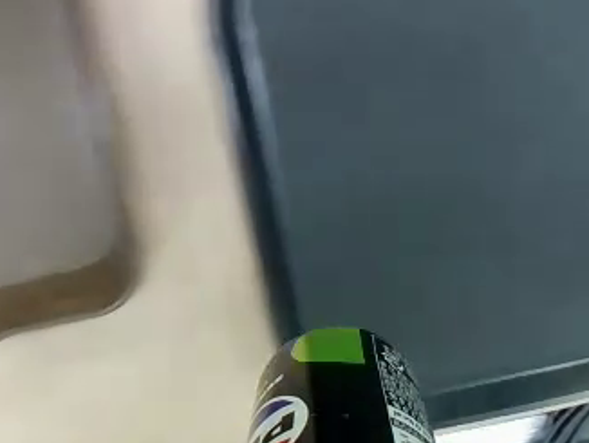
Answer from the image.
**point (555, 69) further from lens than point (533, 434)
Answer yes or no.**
no

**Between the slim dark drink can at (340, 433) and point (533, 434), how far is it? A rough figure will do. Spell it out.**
four hundred fifteen millimetres

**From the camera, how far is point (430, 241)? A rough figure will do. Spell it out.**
three hundred three millimetres

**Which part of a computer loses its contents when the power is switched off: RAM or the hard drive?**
RAM

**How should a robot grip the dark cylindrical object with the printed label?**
Gently around its sides, without squeezing hard

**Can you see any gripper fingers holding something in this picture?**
No gripper fingers are visible

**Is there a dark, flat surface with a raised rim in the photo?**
Yes, there is

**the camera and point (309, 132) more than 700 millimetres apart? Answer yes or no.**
no

